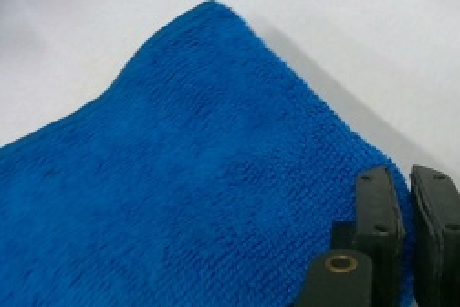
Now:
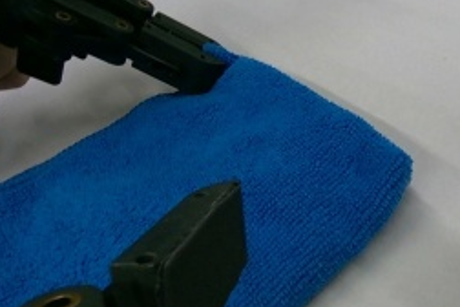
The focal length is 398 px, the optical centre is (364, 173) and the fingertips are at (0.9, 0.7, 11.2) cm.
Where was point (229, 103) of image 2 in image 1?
[224, 100]
